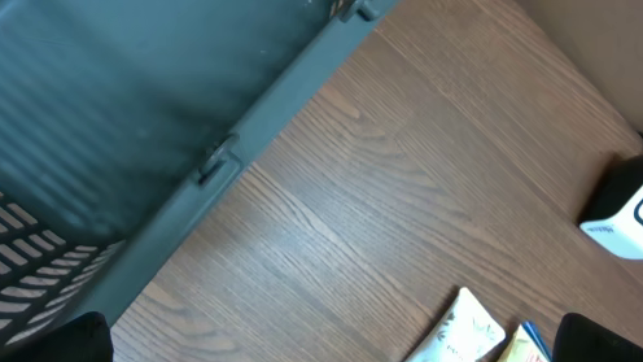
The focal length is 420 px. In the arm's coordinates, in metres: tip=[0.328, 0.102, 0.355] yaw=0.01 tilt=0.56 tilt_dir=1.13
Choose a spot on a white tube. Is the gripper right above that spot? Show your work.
White tube: at (468, 334)
Spot straight below the gripper: (234, 232)
Offset right in the image ≈ 0.261 m
Offset up in the image ≈ -0.115 m
Image right, in the arm's axes = (cos(yaw), sin(yaw)) = (cos(0.01), sin(0.01)) = (1.000, 0.010)
Image up, in the arm's axes = (-sin(yaw), cos(yaw)) = (-0.010, 1.000)
Move = offset right × image right + offset up × image up = 0.261 × (1.000, 0.010) + (-0.115) × (-0.010, 1.000) = (0.262, -0.112) m
Goal = tip + move = (0.328, 0.102) + (0.262, -0.112) = (0.590, -0.010) m
Length of the move = √(0.262² + (-0.112)²) = 0.285 m
Lined up (within 0.02 m)? 0.285 ≥ 0.02, so no
